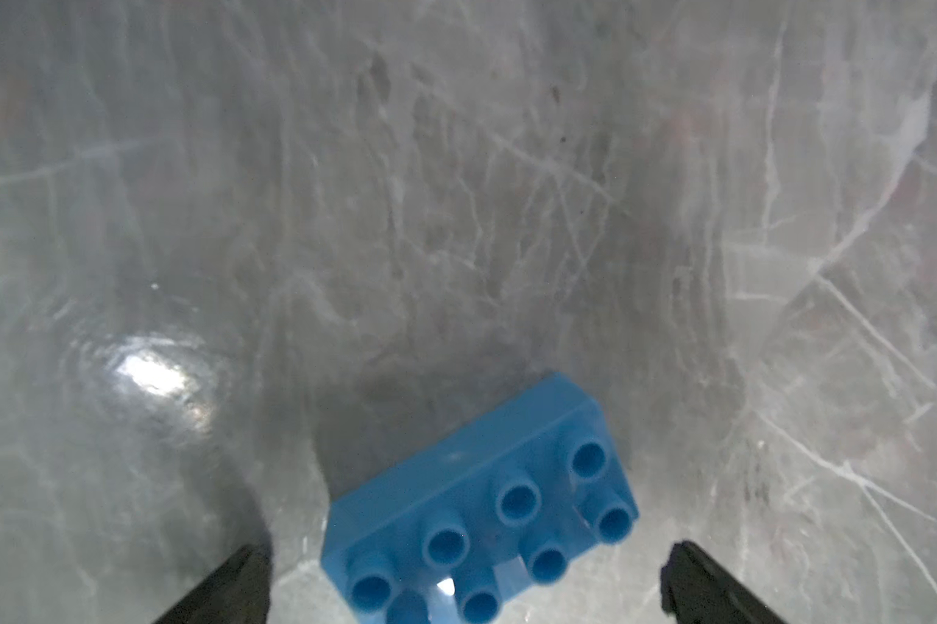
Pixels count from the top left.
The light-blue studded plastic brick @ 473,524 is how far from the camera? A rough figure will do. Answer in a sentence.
The light-blue studded plastic brick @ 473,524 sits 9 cm from the camera.
